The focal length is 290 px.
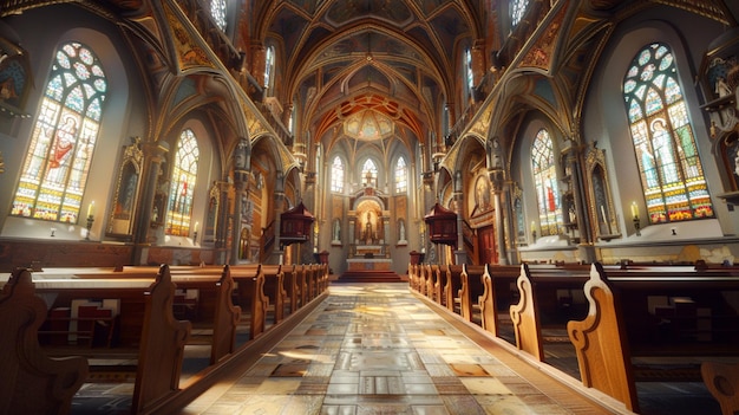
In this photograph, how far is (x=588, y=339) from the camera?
2.00 m

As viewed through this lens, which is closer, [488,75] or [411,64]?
[488,75]

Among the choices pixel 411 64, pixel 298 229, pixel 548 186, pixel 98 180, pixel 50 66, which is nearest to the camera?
pixel 50 66

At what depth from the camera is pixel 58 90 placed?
6371mm

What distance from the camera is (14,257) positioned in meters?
5.30

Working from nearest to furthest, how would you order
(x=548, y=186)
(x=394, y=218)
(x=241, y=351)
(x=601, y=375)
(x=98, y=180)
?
1. (x=601, y=375)
2. (x=241, y=351)
3. (x=98, y=180)
4. (x=548, y=186)
5. (x=394, y=218)

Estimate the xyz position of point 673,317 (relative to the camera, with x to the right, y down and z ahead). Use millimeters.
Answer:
(2196, 793, 2096)

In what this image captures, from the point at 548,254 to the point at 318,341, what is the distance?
8.69 m

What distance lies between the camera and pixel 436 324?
463 cm

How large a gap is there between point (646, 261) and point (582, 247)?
153cm

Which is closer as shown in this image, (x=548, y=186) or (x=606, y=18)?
(x=606, y=18)

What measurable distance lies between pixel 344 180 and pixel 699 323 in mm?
22455

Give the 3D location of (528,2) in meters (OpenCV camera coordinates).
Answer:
(5.16, -6.63, 9.42)

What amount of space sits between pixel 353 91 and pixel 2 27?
17309mm

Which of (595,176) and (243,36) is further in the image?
(243,36)

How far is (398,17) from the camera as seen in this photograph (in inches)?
629

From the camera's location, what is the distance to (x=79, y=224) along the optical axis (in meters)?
6.76

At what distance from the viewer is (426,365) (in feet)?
9.10

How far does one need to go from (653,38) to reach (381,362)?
360 inches

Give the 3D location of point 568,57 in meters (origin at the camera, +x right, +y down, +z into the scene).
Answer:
(5.18, -3.90, 7.55)

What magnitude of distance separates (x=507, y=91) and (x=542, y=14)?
6.98 ft

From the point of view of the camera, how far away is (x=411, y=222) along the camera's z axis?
875 inches

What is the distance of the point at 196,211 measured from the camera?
34.8 feet
